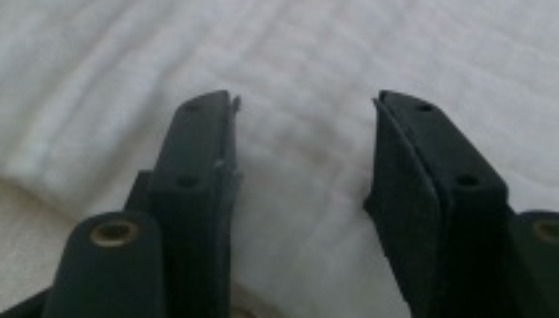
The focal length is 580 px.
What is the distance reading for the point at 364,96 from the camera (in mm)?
109

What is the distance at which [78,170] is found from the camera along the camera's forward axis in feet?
0.290

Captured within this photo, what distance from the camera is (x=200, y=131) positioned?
0.272ft

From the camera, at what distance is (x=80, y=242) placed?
0.066 metres

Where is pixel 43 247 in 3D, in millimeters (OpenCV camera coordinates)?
(-43, 16, 103)

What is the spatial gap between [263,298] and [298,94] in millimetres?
35

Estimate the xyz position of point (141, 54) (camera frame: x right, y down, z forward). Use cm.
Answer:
(-2.4, -1.8, 9.7)

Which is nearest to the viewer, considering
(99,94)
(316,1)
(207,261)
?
(207,261)

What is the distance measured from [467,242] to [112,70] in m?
0.060

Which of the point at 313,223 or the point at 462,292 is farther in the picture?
the point at 313,223

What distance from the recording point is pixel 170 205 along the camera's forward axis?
7.0 cm

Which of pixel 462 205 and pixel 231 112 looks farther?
pixel 231 112

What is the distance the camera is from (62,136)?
88 millimetres

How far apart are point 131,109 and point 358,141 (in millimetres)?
40

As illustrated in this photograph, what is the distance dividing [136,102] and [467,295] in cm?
5.7

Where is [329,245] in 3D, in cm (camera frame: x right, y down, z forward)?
(0.8, 1.4, 9.4)

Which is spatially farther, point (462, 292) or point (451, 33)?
point (451, 33)

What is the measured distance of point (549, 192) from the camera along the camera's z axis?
0.118 meters

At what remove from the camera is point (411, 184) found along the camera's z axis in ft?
0.263

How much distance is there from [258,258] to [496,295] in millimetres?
35

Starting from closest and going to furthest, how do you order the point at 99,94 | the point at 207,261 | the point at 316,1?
the point at 207,261 → the point at 99,94 → the point at 316,1

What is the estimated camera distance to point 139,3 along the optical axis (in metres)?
0.101
